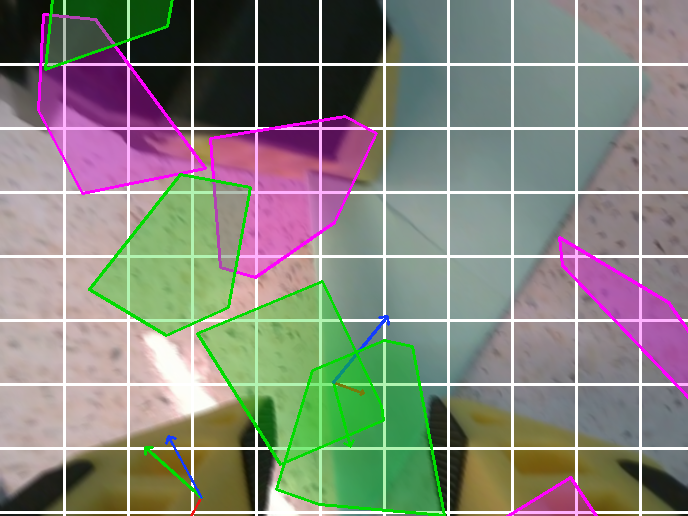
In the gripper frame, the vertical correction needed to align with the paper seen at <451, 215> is 1.8cm up.
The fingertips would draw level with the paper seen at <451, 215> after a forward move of 8.1cm.
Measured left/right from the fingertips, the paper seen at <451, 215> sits 3.8cm to the right.
